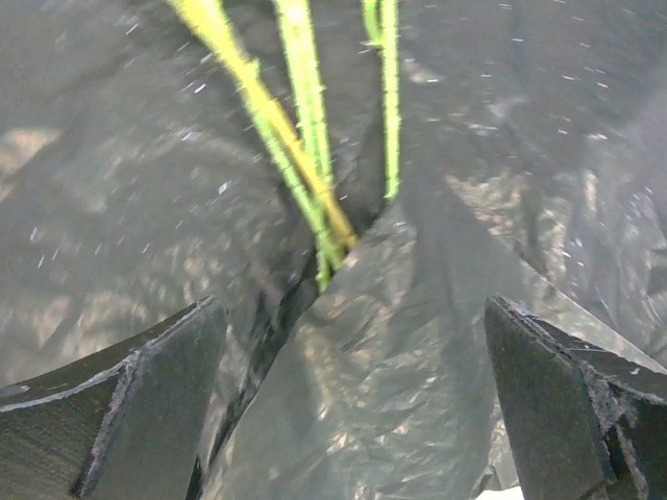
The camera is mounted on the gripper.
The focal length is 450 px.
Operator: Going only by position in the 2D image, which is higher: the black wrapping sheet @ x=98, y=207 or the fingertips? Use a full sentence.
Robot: The black wrapping sheet @ x=98, y=207 is higher in the 2D image.
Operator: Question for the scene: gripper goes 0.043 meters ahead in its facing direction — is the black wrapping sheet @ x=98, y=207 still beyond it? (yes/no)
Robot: Yes.
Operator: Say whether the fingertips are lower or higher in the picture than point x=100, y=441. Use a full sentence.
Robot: The fingertips are higher in the picture.
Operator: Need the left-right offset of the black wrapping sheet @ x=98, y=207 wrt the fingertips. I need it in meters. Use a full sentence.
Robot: Laterally, the black wrapping sheet @ x=98, y=207 lies away from the gripper tips by 0.126 meters to the left.
